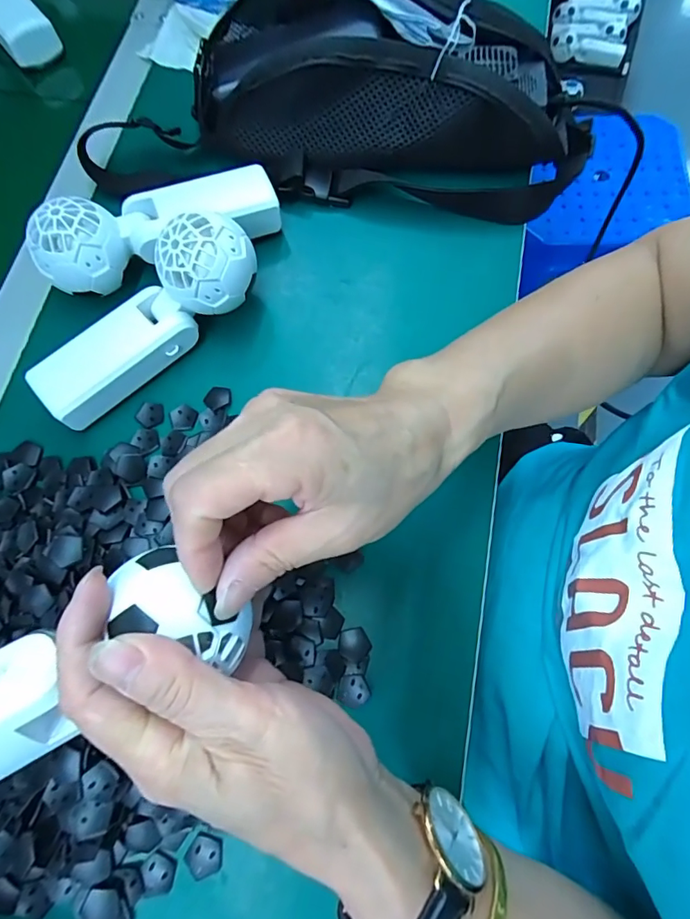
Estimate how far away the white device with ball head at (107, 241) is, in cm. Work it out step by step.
Opposite edges: (28, 254), (280, 214)
Actual span ≈ 18.3 cm
Span in the image = √((280 − 28)² + (254 − 214)²) = 255 px
Focal length ≈ 470 px
Distance from the camera = focal length × actual span ÷ span in the image = 470 × 18.3 ÷ 255 = 33.7 cm
